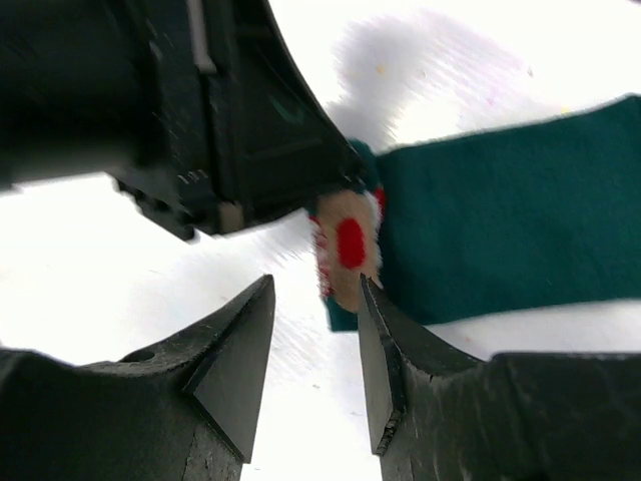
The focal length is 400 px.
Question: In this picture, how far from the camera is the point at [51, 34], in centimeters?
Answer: About 9.0 centimeters.

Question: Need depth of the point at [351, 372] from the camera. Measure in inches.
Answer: About 8.2 inches.

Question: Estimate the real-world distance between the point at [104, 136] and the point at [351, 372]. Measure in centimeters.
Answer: About 16.0 centimeters.

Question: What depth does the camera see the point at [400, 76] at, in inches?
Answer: About 7.9 inches.

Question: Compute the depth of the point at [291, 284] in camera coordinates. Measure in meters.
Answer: About 0.220 meters.

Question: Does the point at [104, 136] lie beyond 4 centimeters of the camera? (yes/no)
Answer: Yes.

